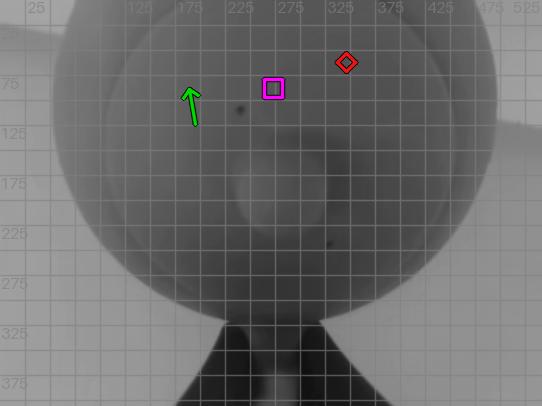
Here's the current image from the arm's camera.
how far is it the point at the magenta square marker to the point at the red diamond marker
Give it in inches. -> 0.5 inches
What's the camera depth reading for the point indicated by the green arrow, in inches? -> 3.5 inches
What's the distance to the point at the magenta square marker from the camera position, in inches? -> 3.4 inches
